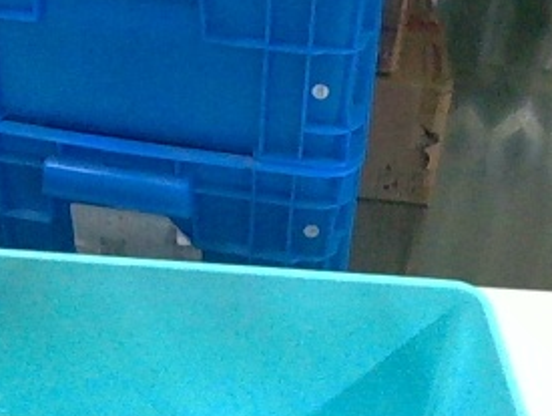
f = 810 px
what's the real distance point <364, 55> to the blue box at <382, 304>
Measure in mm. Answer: Around 208 mm, point to point.
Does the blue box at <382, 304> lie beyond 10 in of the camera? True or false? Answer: True
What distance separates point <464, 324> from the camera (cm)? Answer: That's 36.1 cm.
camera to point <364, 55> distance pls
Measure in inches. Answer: Roughly 20.3 in.
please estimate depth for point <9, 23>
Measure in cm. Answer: 50.3 cm or so.
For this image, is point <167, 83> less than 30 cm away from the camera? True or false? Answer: False
